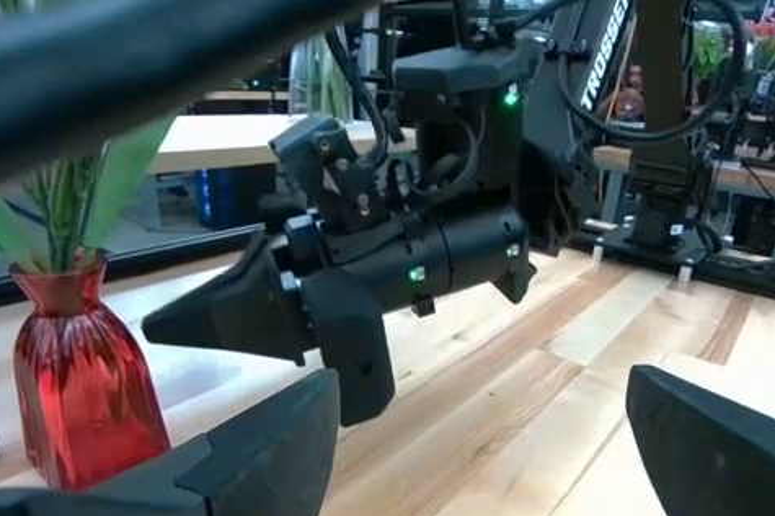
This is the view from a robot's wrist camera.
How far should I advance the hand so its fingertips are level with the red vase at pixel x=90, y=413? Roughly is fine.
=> ~11 cm
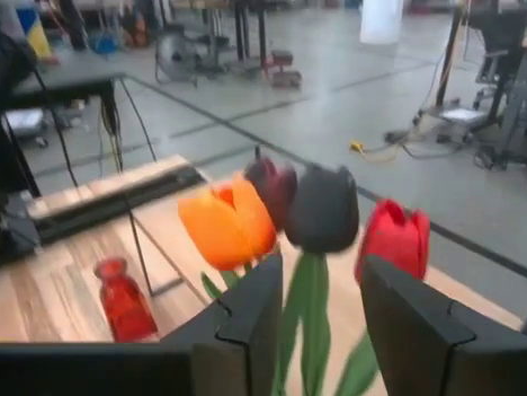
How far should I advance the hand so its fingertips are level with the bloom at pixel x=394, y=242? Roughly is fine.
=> ~6 cm
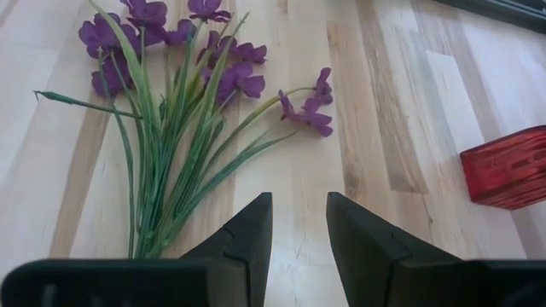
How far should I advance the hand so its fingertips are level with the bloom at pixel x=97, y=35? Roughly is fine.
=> ~12 cm
